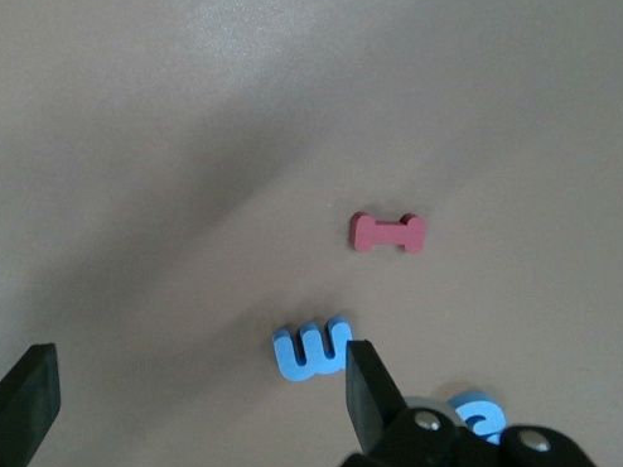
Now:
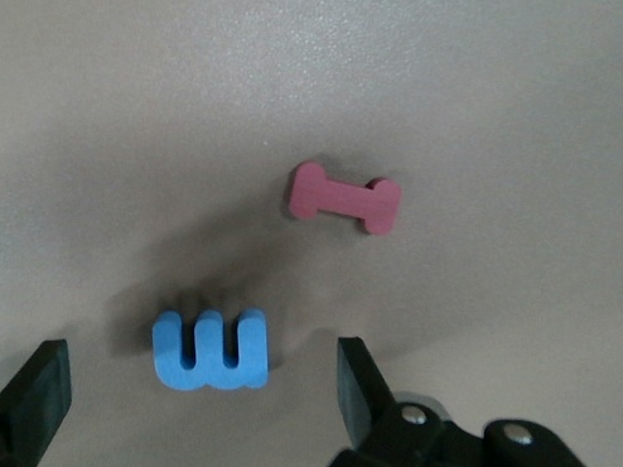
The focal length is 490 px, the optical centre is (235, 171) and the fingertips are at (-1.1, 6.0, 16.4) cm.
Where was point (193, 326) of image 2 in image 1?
[299, 335]
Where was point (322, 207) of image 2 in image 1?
[375, 243]
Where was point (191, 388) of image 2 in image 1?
[305, 377]
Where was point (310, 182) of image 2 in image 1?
[366, 228]
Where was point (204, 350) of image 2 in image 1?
[311, 350]
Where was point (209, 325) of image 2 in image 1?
[311, 333]
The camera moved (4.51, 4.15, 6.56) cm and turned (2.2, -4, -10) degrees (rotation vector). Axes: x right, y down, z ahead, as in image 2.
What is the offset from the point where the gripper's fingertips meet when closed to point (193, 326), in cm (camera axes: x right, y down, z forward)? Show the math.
Same point in image 1: (299, 335)
Lens distortion: small
With the camera's turn undone = (299, 335) rotated by (-2.2, 4, 10) degrees = (303, 370)
Shift in x = 303 - 193 = 110 px
Pixels from centre = 303 - 235 = 68 px
Depth = (focal length * move right - pixels from centre * move ahead) / shift = (490 * 4.51 - 68 * 6.56) / 110 = (2209.9 - 446.08) / 110 = 1763.82 / 110 = 16.0 cm
Right of the camera = (x - centre x) * depth / focal length = (193 - 235) * 16.0 / 490 = -1.4 cm
Down from the camera = (y - centre y) * depth / focal length = (326 - 171) * 16.0 / 490 = 5.1 cm
From the fingertips = (right, down, depth) - fingertips = (-1.4, 5.1, 16.0) - (-1.1, 6.0, 16.4) = (-0.3, -0.9, -0.4) cm
Between the fingers? yes
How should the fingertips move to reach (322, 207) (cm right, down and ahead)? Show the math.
Same point in image 1: (375, 243)
Lens distortion: small
With the camera's turn undone = (375, 243) rotated by (-2.2, 4, 10) degrees = (397, 291)
Shift in y = 291 - 207 = 84 px
Pixels from centre = 291 - 171 = 120 px
Depth = (focal length * move down - pixels from centre * move ahead) / shift = (490 * 4.15 - 120 * 6.56) / 84 = (2033.5 - 787.2) / 84 = 1246.3 / 84 = 14.8 cm
Right of the camera = (x - centre x) * depth / focal length = (322 - 235) * 14.8 / 490 = 2.6 cm
Down from the camera = (y - centre y) * depth / focal length = (207 - 171) * 14.8 / 490 = 1.1 cm
From the fingertips = (right, down, depth) - fingertips = (2.6, 1.1, 14.8) - (-1.1, 6.0, 16.4) = (3.7, -4.9, -1.6) cm
Between the fingers? no
